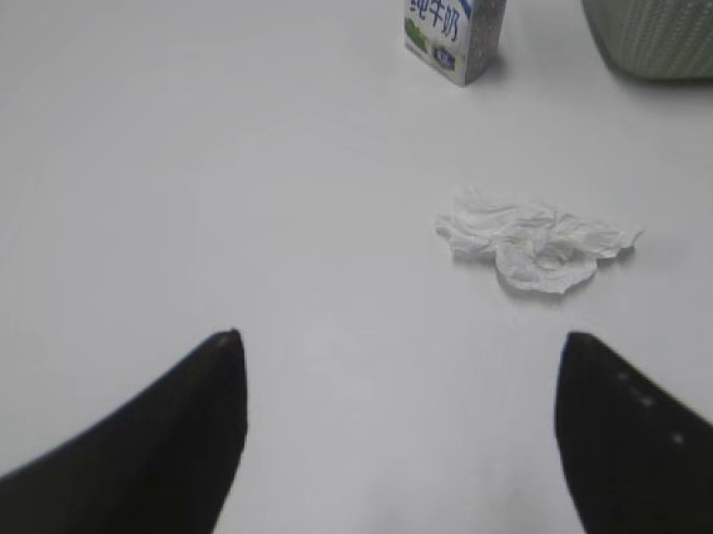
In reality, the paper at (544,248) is 5.6 centimetres wide.
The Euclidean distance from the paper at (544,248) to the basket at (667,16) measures 16.4 centimetres.
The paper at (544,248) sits 37.9 centimetres from the camera.
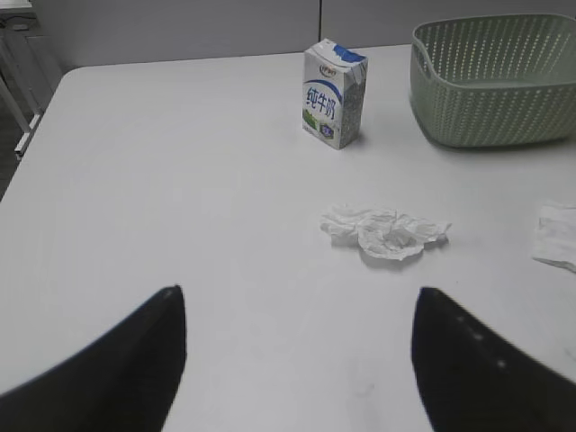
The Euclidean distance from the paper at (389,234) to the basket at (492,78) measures 33.0 centimetres.
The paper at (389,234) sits 42.3 centimetres from the camera.
